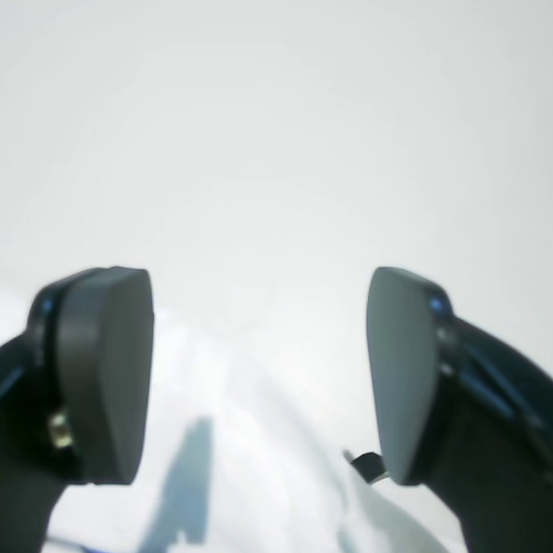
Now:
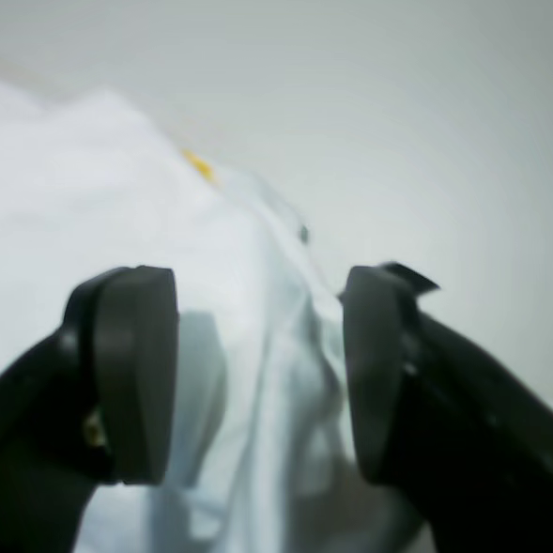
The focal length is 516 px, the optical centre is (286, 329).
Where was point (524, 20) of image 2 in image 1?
[447, 256]
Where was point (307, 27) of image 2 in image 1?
[299, 252]
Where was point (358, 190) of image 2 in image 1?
[346, 373]
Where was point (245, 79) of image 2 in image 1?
[256, 288]
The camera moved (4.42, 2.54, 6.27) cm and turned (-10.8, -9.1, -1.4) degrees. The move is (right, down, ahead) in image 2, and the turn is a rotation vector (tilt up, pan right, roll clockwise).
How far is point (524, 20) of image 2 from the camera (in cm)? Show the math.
Same point in image 1: (447, 256)
Lens distortion: small
Corrected for the turn = (447, 256) rotated by (10.8, 9.1, 1.4) degrees = (556, 149)
Parallax in y = 149 - 20 = 129 px
Pixels from centre = 149 - 329 = -180 px
Depth = (focal length · move down - pixels from centre · move ahead) / parallax = (516 · 2.54 - (-180) · 6.27) / 129 = (1310.64 - (-1128.6)) / 129 = 2439.24 / 129 = 18.9 cm
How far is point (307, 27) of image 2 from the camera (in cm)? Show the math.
Same point in image 1: (299, 252)
Lens distortion: small
Corrected for the turn = (299, 252) rotated by (10.8, 9.1, 1.4) degrees = (388, 147)
Parallax in y = 147 - 27 = 120 px
Pixels from centre = 147 - 329 = -182 px
Depth = (focal length · move down - pixels from centre · move ahead) / parallax = (516 · 2.54 - (-182) · 6.27) / 120 = (1310.64 - (-1141.14)) / 120 = 2451.78 / 120 = 20.4 cm
